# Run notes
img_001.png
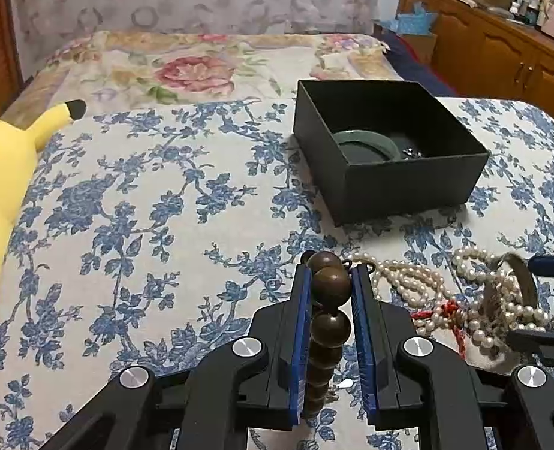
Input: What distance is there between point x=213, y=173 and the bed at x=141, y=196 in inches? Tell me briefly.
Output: They're about 2.5in apart.
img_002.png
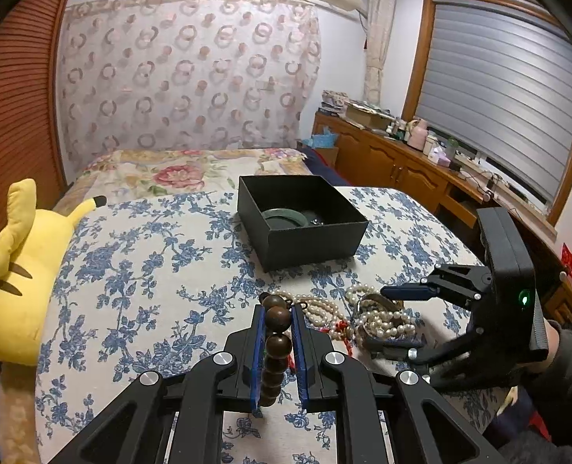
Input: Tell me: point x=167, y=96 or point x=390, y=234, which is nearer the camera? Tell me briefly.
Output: Point x=390, y=234 is nearer the lens.
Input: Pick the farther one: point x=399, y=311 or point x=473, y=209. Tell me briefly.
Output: Point x=473, y=209 is further away.
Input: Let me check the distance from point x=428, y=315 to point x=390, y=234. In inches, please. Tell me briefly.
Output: 6.4in
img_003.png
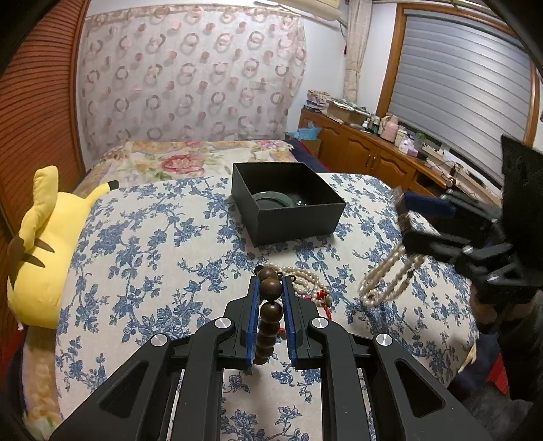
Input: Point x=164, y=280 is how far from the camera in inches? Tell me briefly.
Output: About 7.9in from the camera.
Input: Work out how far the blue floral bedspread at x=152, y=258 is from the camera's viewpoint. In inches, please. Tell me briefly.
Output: Looks like 8.6in.
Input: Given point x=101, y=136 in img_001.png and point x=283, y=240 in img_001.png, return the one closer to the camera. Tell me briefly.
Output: Point x=283, y=240 in img_001.png is closest.
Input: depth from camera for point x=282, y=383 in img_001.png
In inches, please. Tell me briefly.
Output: Estimated at 3.0in.
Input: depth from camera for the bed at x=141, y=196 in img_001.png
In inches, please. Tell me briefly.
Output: I'd say 11.1in.
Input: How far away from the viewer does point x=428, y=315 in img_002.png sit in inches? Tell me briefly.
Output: The camera is 9.7in from point x=428, y=315 in img_002.png.
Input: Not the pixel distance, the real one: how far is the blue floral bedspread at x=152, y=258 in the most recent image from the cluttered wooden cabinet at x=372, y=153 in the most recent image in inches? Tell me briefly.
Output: Estimated: 65.4in.
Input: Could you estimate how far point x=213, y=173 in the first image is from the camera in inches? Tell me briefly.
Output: Maybe 12.0in.
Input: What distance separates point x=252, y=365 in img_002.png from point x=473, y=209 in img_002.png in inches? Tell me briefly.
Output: About 59.2in, straight-line.
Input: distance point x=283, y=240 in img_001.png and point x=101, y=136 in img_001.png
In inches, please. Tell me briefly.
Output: ~8.6in
